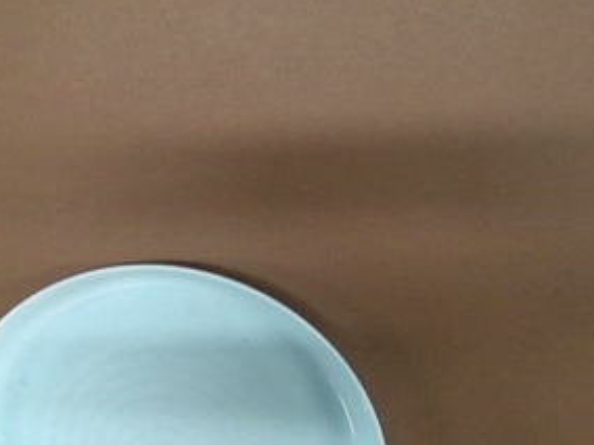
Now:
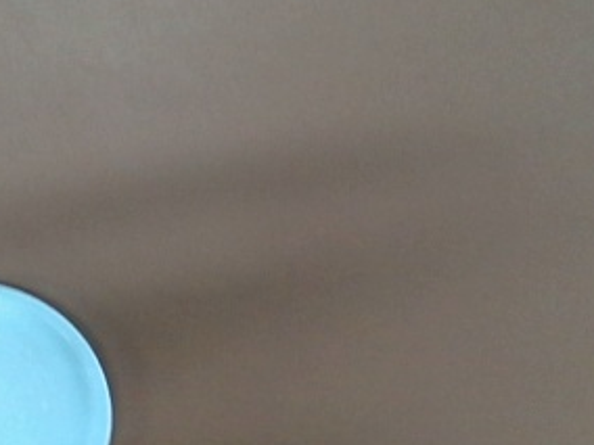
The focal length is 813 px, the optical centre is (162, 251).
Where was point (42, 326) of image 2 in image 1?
[294, 358]
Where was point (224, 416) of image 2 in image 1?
out of view
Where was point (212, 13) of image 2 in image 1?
out of view
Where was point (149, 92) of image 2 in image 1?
out of view
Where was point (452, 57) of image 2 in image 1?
out of view
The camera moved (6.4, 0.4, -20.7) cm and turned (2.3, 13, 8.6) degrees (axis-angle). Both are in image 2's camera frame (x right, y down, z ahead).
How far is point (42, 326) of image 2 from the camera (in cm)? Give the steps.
In image 1: (294, 358)
Lens distortion: small
With the camera's turn undone = (294, 358) rotated by (-2.3, -13, -8.6) degrees = (126, 383)
Shift in x = 126 - 42 = 84 px
Pixels from centre = 126 - 162 = -36 px
Depth = (focal length × move right - pixels from centre × move ahead) / shift = (813 × 6.4 - (-36) × (-20.7)) / 84 = (5203.2 - 745.2) / 84 = 4458 / 84 = 53.1 cm
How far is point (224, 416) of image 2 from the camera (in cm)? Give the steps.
In image 1: out of view, so can't triangulate
Estimated depth ≈ 56.0 cm
